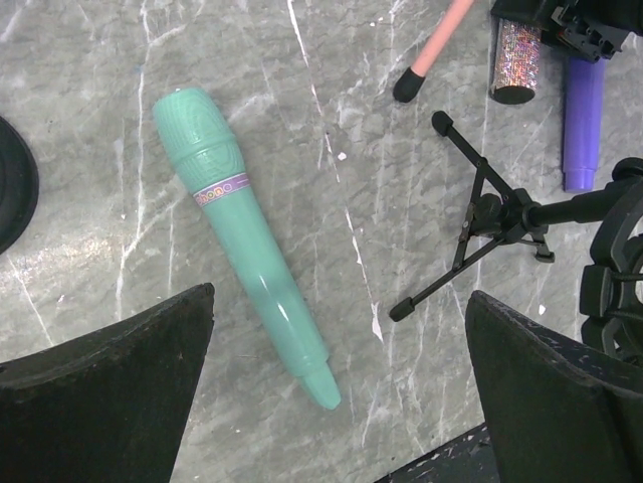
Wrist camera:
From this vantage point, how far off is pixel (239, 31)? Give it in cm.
33.1 cm.

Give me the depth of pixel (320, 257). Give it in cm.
33.7 cm.

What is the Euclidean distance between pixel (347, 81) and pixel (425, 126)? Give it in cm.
8.0 cm.

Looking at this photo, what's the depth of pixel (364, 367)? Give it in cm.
34.1 cm.

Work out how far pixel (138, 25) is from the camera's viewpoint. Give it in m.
0.308 m.

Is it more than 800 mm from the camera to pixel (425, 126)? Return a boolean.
False

